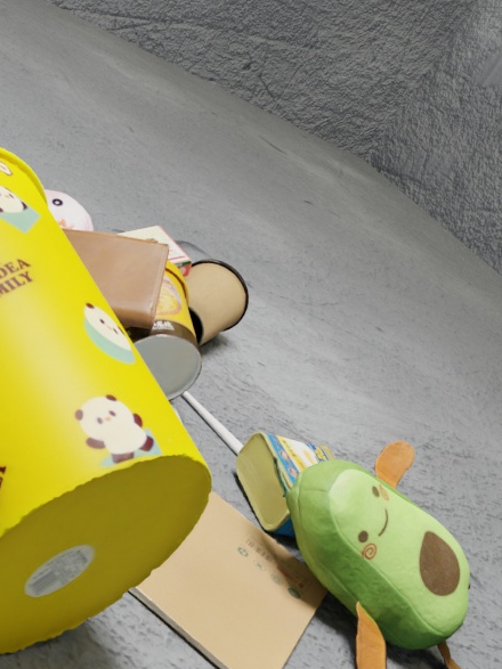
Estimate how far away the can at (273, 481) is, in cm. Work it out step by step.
Opposite edges: (318, 445), (272, 535)
Actual span ≈ 9.4 cm
Apparent span = √((318 - 272)² + (535 - 445)²) = 101 px
Focal length ≈ 1050 px
Distance from the camera = focal length × actual span / apparent span = 1050 × 9.4 / 101 = 97.7 cm
